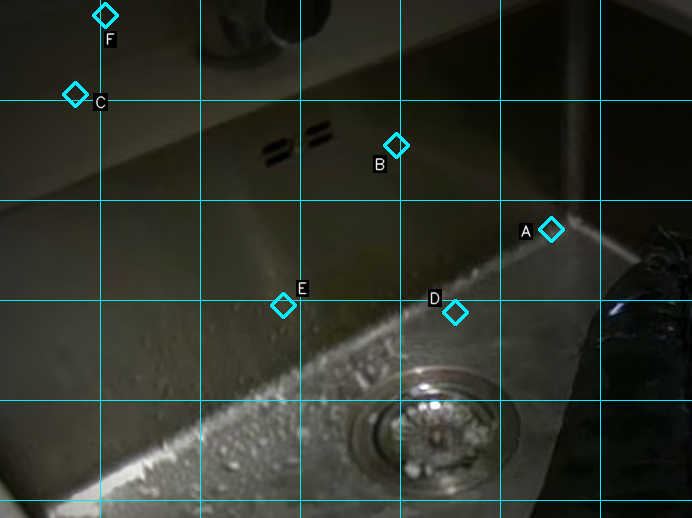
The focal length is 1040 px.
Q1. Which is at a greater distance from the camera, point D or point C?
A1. Point D

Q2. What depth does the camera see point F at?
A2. About 27.0 inches

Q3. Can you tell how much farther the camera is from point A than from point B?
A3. About 4.9 inches

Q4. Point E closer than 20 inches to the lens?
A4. Nope

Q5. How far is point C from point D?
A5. About 11.6 inches

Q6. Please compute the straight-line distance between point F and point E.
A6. About 8.0 inches

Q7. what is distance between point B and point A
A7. About 7.4 inches

